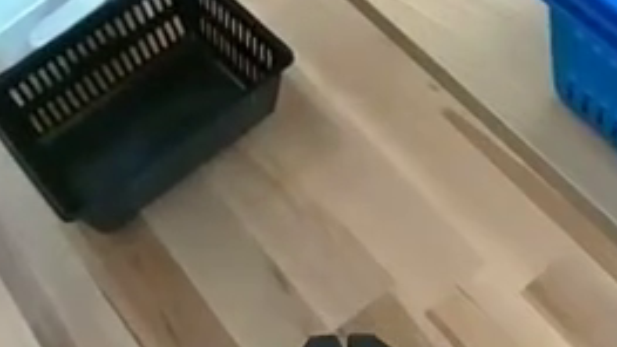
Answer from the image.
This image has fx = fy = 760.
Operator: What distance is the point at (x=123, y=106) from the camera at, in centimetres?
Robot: 48.9 centimetres
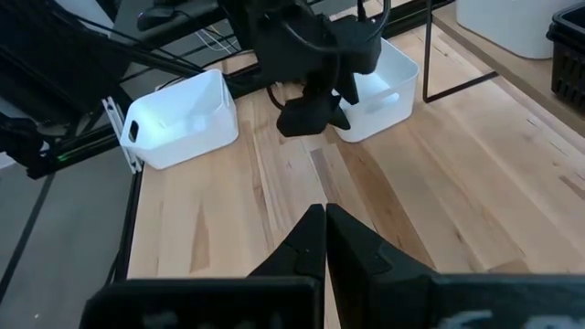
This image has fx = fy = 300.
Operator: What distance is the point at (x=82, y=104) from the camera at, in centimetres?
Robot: 262.0 centimetres
